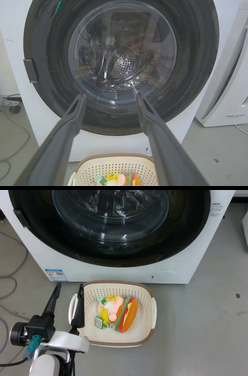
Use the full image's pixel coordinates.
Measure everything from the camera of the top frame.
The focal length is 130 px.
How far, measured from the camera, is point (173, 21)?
0.318 metres

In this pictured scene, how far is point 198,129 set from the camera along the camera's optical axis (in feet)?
2.772

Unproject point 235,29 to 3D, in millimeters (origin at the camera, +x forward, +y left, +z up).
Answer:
(595, -523, 297)

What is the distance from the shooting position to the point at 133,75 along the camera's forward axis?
427mm

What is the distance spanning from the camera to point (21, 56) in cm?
29.3

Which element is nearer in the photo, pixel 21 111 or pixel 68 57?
pixel 68 57

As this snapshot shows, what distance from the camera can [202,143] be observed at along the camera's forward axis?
745mm

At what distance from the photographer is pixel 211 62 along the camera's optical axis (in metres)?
0.345

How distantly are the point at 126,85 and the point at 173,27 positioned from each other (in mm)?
216

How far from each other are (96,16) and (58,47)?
12.2 cm

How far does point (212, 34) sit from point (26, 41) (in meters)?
0.435

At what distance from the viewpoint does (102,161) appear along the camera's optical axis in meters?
0.460

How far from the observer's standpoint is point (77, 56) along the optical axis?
34.3 centimetres

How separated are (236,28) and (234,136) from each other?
0.628 m

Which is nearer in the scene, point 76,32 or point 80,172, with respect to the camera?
point 76,32

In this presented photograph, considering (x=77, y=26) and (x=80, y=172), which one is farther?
(x=80, y=172)

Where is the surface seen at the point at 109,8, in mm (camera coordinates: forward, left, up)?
(292, 35, 204)
